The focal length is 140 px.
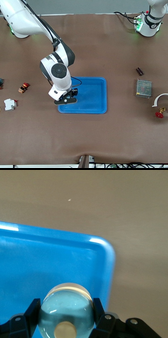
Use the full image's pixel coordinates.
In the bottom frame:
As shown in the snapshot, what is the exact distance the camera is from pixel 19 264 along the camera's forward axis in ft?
0.808

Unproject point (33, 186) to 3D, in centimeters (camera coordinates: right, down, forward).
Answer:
(-9.4, -12.3, 24.2)

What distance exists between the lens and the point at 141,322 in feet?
0.346

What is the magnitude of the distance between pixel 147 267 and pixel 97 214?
142mm

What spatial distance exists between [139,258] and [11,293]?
25.7 cm

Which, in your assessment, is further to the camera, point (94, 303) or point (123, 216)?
point (123, 216)

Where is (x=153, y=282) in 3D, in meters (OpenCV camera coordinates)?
(0.138, 0.058, 0.279)

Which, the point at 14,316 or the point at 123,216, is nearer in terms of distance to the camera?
the point at 14,316

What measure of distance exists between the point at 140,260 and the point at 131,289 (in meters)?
0.060

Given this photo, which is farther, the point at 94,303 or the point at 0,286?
the point at 0,286

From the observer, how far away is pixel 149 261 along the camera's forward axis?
27.5 centimetres

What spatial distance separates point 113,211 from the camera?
0.260 meters

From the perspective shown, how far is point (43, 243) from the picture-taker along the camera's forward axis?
0.248 meters

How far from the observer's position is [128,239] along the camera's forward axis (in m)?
0.267

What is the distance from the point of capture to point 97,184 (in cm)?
25.4

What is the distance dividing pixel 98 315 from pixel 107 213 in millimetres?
193

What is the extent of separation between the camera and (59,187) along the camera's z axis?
0.811 feet
